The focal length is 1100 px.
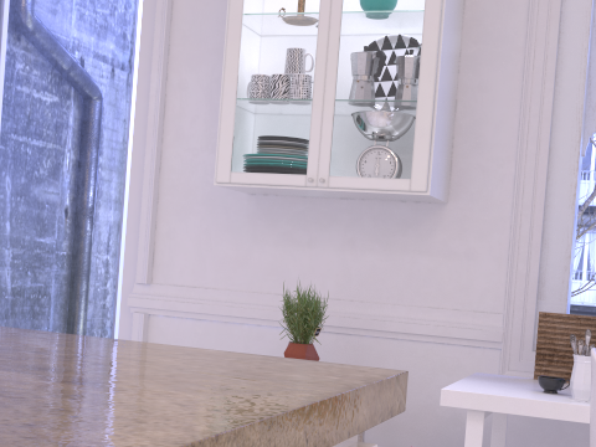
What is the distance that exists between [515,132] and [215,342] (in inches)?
57.6

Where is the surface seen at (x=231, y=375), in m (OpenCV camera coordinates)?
(-0.06, 0.14, 1.03)

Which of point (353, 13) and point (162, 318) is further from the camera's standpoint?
point (162, 318)

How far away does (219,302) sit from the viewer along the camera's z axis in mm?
4593

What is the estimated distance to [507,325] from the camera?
426 cm

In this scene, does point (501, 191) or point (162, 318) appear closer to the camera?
point (501, 191)

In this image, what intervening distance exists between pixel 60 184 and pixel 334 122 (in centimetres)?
199

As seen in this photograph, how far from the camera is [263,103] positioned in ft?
13.7

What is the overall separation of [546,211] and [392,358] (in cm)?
80

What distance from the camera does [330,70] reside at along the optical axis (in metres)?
4.12

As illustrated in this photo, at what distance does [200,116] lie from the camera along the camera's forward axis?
15.4ft

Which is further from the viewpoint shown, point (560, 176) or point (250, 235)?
point (250, 235)

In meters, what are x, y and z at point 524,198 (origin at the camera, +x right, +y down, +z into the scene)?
(0.84, -0.09, 4.28)

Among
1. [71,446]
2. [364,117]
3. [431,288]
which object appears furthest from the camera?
[431,288]

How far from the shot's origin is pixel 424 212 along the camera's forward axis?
14.4ft

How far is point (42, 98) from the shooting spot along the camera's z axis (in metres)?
5.47

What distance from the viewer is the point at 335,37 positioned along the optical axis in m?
4.12

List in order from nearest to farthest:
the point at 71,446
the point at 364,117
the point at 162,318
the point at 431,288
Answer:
the point at 71,446 → the point at 364,117 → the point at 431,288 → the point at 162,318

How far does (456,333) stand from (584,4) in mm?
1315

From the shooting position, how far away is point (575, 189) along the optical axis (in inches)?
168

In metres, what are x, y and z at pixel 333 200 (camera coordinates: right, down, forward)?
(0.14, -0.09, 4.50)

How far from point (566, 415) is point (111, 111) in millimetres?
3324

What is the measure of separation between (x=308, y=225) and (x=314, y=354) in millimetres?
699
